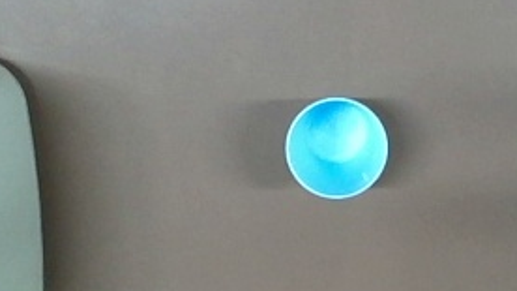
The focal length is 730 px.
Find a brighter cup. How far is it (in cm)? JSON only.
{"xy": [336, 149], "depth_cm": 62.9}
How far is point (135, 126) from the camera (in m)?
0.634
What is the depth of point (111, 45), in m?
0.622
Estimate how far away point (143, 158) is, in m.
0.639
